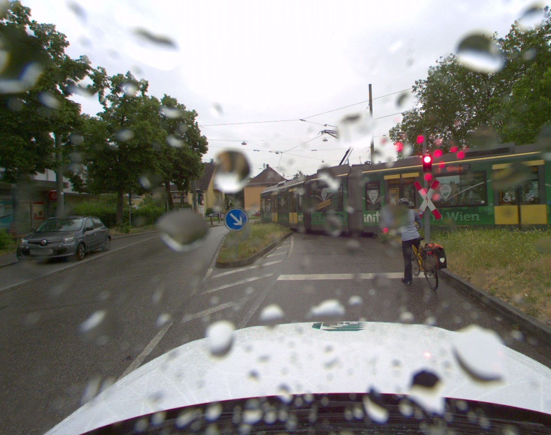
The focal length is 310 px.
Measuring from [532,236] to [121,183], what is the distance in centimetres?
2436

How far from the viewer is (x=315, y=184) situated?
53.8ft

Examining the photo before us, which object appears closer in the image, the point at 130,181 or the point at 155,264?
the point at 155,264

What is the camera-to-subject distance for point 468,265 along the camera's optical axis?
5.96 metres

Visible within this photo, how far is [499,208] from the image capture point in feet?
31.5

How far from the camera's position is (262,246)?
37.2ft

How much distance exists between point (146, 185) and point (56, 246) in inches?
761

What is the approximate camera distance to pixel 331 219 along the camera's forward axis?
15.2 metres

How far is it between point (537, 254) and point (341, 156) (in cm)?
1129

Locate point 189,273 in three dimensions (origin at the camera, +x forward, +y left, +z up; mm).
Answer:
(8912, 2135, -1436)

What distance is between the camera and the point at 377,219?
1304 cm

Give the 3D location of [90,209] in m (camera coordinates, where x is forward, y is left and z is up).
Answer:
(31.66, 16.04, 0.82)

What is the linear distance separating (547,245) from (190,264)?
28.6ft

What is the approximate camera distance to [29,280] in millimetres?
9439

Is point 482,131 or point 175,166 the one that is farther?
point 175,166

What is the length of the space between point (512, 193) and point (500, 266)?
547 centimetres

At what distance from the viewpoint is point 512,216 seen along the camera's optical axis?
9.32 metres

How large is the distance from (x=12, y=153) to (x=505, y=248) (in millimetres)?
19502

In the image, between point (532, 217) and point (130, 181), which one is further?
point (130, 181)

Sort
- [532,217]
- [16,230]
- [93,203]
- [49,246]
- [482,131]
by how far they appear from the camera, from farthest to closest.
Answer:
[93,203] → [482,131] → [16,230] → [49,246] → [532,217]

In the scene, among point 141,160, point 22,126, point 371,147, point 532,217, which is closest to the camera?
point 532,217

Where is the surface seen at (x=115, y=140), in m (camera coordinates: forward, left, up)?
(22.85, 10.22, 5.10)

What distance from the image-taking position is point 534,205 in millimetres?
8864
